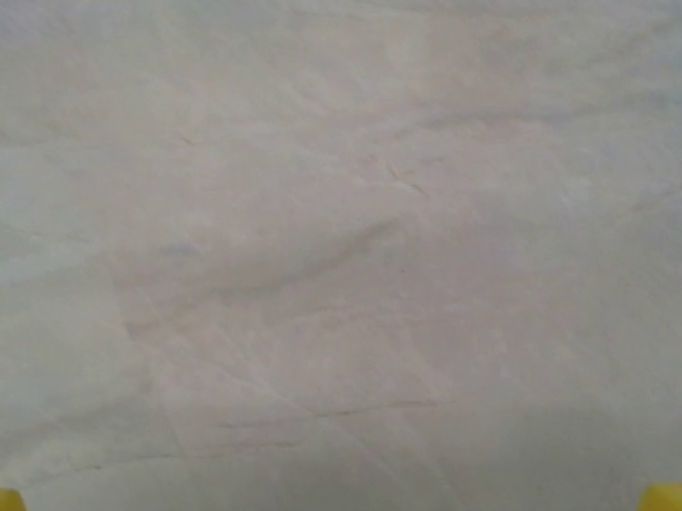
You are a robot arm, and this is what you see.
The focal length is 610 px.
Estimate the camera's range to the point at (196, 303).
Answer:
Approximately 19.1 centimeters.
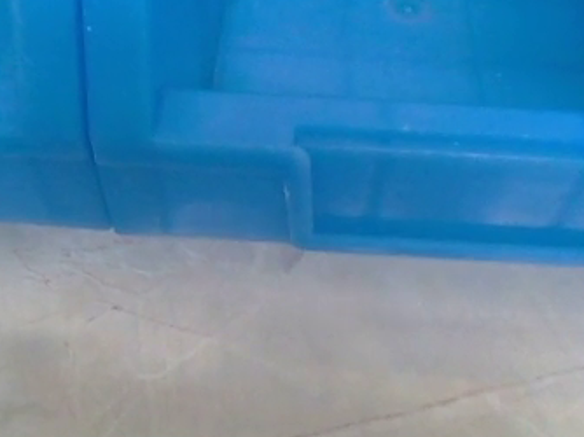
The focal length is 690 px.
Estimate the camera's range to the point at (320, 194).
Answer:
Approximately 14.3 centimeters.
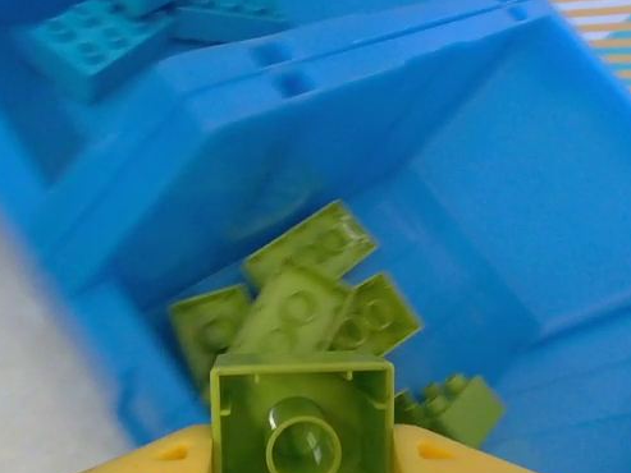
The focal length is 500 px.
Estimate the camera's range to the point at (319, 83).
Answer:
Approximately 14.0 centimeters.
